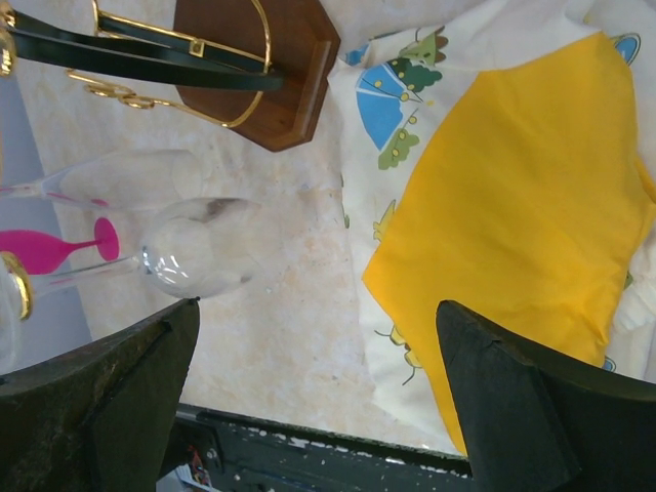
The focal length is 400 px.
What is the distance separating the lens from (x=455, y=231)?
0.27 m

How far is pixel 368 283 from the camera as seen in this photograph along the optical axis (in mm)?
328

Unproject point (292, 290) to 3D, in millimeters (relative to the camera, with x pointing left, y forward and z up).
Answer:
(37, 428, -44)

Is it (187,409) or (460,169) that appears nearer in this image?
(460,169)

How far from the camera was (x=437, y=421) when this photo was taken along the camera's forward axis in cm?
30.6

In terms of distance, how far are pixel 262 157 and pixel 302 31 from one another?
12.6 centimetres

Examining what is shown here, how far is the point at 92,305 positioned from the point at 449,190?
2.304ft

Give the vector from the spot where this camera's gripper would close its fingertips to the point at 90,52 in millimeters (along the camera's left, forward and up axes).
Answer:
(105, 33, 110)

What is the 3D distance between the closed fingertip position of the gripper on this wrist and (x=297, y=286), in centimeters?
27.6

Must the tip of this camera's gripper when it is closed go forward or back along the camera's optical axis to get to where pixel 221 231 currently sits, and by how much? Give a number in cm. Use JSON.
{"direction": "forward", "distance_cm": 11.7}

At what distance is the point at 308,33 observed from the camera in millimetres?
339

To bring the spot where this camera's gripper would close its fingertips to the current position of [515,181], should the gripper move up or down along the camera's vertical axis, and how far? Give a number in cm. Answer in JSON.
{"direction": "up", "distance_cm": 6.0}

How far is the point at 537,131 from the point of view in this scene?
21.8 centimetres

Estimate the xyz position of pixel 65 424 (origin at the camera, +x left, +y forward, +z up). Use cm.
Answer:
(4.8, 7.3, -3.2)

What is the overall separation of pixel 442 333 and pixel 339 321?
0.847 ft

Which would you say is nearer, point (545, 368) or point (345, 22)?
point (545, 368)

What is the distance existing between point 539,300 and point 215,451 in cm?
49.2

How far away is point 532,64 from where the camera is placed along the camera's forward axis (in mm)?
209

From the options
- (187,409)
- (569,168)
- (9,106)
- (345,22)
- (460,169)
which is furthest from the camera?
(9,106)

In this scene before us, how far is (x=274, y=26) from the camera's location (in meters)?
0.35

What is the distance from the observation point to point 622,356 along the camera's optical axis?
0.25m

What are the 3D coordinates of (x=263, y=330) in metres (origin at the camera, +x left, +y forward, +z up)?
(0.075, 0.468, -0.094)

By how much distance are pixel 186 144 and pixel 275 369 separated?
29.0 centimetres

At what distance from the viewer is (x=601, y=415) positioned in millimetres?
64

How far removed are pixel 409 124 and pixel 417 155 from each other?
0.069 ft

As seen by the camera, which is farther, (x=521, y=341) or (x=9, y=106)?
(x=9, y=106)

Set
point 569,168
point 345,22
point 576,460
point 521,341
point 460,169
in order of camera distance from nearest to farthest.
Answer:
1. point 576,460
2. point 521,341
3. point 569,168
4. point 460,169
5. point 345,22
